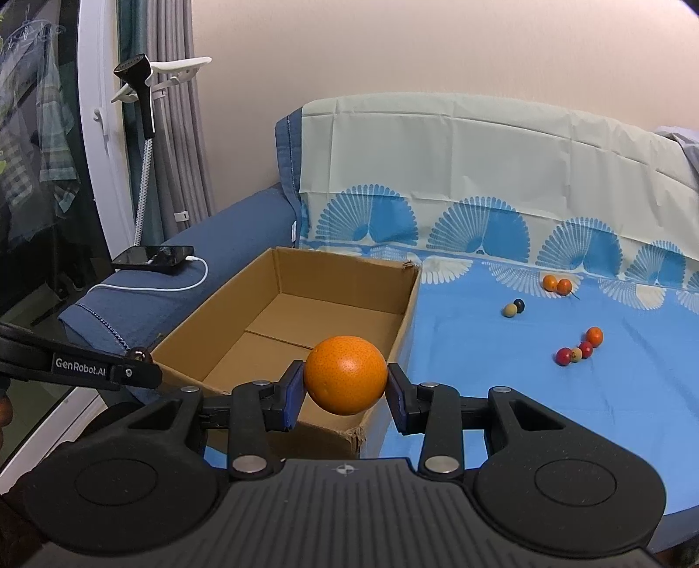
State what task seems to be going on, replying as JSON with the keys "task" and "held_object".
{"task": "picking up round objects and placing them in the cardboard box", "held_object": "orange ball"}

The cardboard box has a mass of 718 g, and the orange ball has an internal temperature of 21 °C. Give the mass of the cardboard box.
The cardboard box has a mass of 718 g.

I'd like to know the distance between the spot at (433, 551) and the blue sheet located at (524, 372). (in inches) Number only.
20.7

If I'm looking through this camera, how far away is the spot at (125, 167) in inches? Number only.
36.0

What depth does the camera see the blue sheet located at (524, 372) at in inches? Number only.
18.5

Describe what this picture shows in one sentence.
A black two-fingered gripper holds an orange ball in front of an open cardboard box, with several small round objects scattered on a blue patterned sheet to the right.

